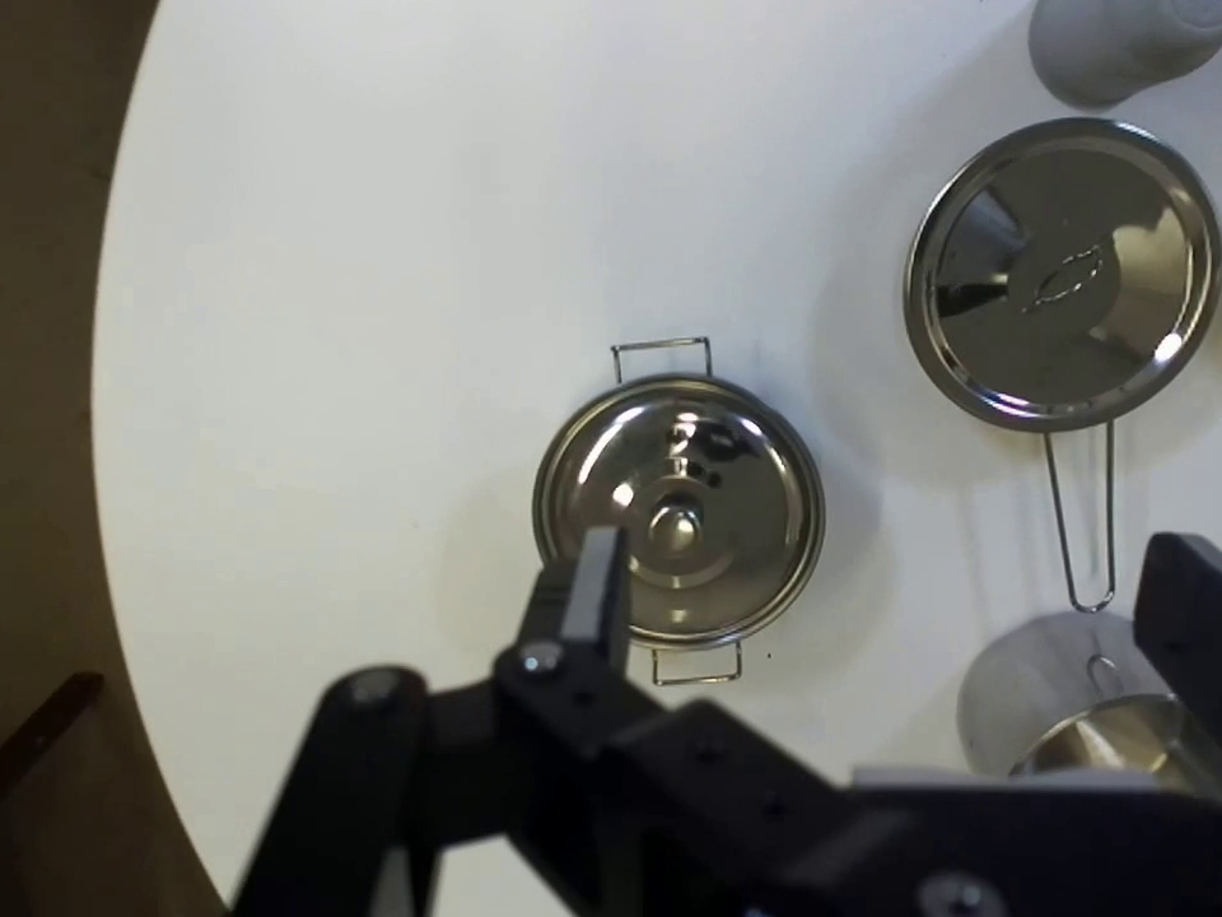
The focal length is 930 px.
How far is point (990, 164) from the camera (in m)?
0.288
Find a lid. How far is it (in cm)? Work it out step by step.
Location: (1063, 263)
Opposite edges: (950, 185), (1179, 369)
Size in the image = sqrt((1179 - 950)^2 + (369 - 185)^2) = 294 px
True size ≈ 9.5 cm
Distance = focal length * true size / size in the image = 930 * 9.5 / 294 = 30.1 cm
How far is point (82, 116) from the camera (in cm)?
114.0
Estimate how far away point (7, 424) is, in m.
1.269
